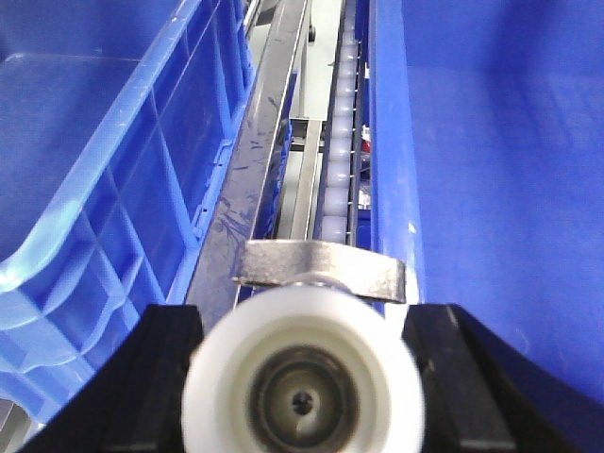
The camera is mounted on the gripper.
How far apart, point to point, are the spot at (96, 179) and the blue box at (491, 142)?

The distance is about 14.6 inches.

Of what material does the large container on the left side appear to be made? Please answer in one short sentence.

It appears to be made of plastic.

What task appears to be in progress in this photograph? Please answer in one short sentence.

The gripper appears to be positioned over a roller track between containers, although the exact task is not clear.

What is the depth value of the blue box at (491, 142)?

About 17.9 inches.

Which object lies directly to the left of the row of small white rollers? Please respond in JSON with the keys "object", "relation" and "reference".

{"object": "metal rail", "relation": "next to", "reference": "row of small white rollers"}

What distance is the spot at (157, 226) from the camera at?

The camera is 11.7 inches from the spot at (157, 226).

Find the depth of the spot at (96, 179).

It's roughly 8.2 inches from the lens.

